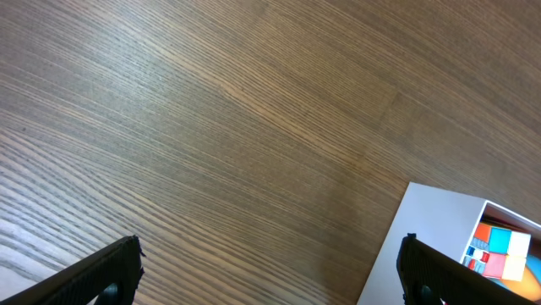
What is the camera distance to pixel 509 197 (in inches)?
12.85

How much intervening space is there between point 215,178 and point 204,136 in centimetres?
4.2

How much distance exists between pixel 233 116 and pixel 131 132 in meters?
0.096

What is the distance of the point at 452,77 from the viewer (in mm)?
307

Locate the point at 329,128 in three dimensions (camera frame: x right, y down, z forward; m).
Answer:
(0.060, -0.026, 0.285)

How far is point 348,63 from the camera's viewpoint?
0.285 m

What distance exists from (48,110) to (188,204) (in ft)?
0.489

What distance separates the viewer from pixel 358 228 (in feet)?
0.968

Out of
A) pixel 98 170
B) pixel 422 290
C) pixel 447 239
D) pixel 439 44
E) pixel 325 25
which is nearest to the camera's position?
pixel 422 290

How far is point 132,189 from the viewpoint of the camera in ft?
0.838

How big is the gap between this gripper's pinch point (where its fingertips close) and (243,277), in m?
0.205

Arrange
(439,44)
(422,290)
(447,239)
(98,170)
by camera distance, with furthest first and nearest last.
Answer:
(439,44) > (98,170) > (447,239) > (422,290)

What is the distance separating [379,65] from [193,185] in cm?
22.8

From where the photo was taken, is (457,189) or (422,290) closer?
(422,290)

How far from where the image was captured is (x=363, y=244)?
0.974ft

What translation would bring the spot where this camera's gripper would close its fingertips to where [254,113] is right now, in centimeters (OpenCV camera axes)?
(-1.6, -7.2, 17.6)

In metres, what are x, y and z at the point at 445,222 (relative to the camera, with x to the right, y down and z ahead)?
(0.151, 0.060, 0.235)

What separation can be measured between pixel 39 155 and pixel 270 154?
0.685 feet

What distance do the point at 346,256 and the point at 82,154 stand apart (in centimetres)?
27.9

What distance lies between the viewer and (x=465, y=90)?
31.0 centimetres

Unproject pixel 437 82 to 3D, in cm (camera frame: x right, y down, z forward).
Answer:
(18.6, -7.9, 30.4)

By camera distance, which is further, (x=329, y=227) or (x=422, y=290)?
(x=329, y=227)

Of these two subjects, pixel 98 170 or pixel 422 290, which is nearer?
pixel 422 290

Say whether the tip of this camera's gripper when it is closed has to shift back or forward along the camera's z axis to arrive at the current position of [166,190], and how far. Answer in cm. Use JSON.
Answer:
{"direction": "forward", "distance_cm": 16.5}

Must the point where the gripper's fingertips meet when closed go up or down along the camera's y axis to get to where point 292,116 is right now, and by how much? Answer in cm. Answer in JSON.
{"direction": "up", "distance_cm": 7.1}

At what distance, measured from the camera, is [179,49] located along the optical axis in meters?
0.257

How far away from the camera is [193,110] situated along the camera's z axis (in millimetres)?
262
